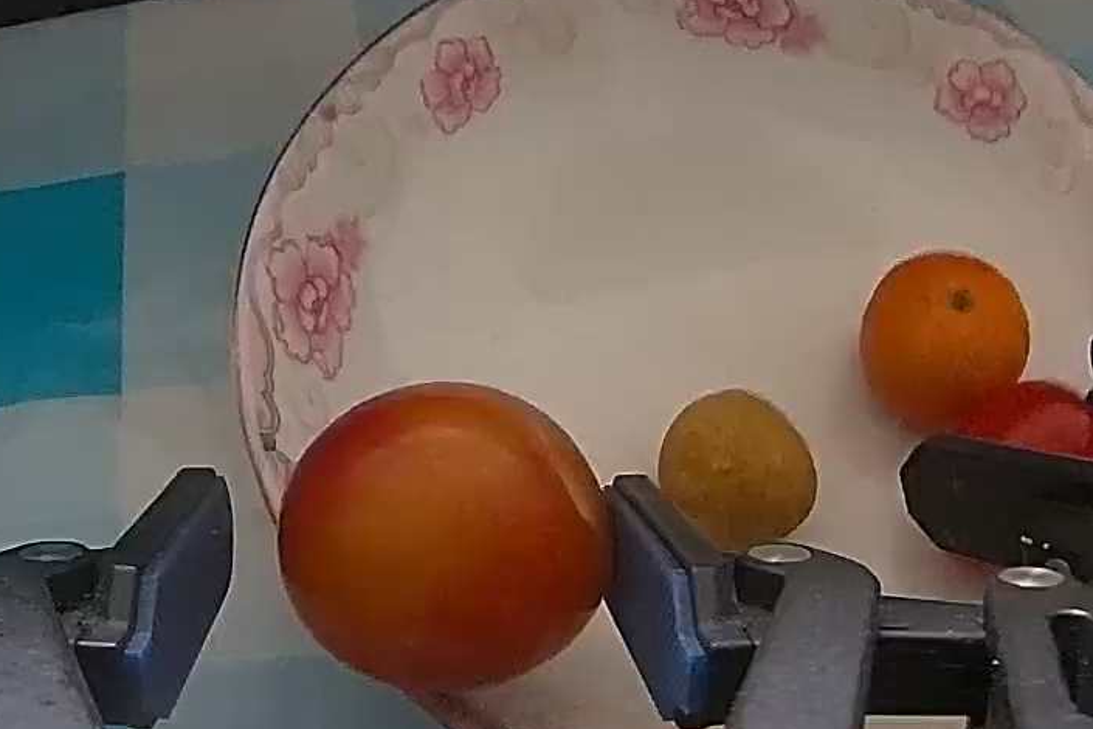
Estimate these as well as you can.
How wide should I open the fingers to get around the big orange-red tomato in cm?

It measures about 3.9 cm.

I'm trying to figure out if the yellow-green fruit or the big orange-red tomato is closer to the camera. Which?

The big orange-red tomato, I think.

